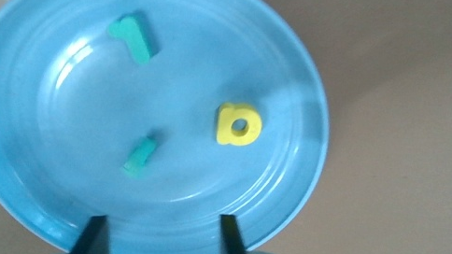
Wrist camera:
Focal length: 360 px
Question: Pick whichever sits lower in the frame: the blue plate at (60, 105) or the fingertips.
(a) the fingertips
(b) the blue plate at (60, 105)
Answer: a

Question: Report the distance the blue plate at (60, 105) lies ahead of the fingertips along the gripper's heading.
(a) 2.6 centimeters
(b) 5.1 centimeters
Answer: b

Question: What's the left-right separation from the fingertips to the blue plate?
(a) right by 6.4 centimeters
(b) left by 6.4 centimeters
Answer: b

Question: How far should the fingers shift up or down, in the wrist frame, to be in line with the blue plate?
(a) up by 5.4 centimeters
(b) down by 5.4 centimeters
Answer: a

